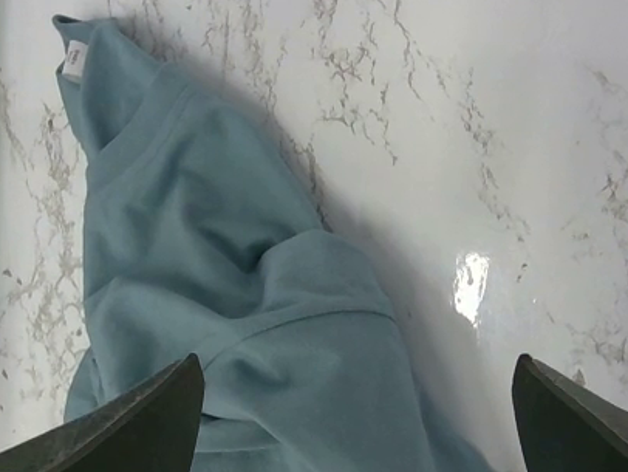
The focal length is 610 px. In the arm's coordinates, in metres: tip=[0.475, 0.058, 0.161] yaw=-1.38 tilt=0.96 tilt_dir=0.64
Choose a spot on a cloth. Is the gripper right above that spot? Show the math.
Cloth: pixel (214, 259)
Where the gripper would land: (529, 325)
Gap right in the picture ≈ -0.155 m
Gap up in the picture ≈ 0.031 m
Picture right, in the arm's axes = (cos(yaw), sin(yaw)) = (cos(-1.38), sin(-1.38)) = (0.190, -0.982)
Picture up, in the arm's axes = (-sin(yaw), cos(yaw)) = (0.982, 0.190)
Move = gap right × picture right + gap up × picture up = -0.155 × (0.190, -0.982) + 0.031 × (0.982, 0.190) = (0.001, 0.158) m
Target = tip + move = (0.475, 0.058) + (0.001, 0.158) = (0.476, 0.216) m
Distance to move = √(0.001² + 0.158²) = 0.158 m
Lined up (within 0.02 m)? 0.158 ≥ 0.02, so no
